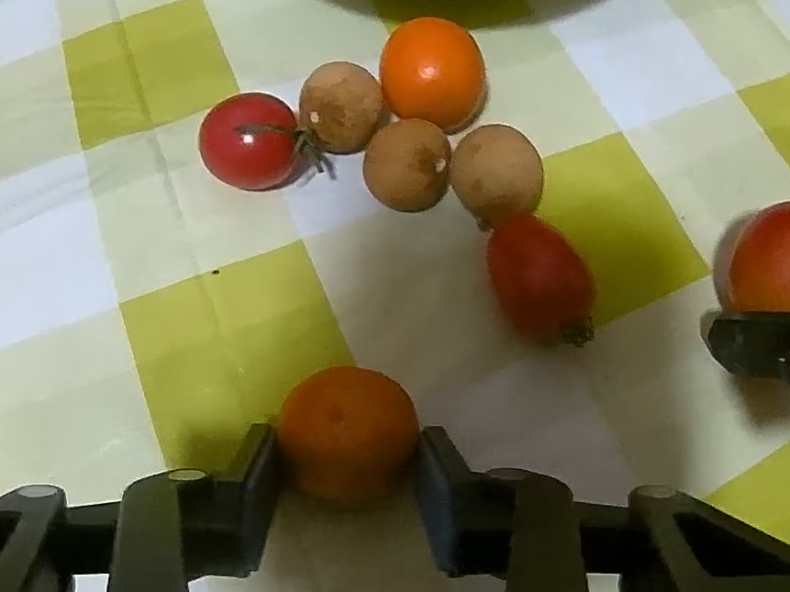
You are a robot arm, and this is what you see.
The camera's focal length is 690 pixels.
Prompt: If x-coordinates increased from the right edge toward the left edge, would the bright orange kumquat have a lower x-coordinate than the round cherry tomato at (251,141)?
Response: Yes

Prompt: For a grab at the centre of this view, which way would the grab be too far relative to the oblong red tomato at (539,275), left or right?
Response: Left

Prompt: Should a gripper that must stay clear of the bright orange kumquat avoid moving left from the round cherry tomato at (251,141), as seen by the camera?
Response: No

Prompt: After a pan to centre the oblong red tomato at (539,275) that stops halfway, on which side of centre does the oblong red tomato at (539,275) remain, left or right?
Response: Right

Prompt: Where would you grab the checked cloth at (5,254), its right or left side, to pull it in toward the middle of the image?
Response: Right

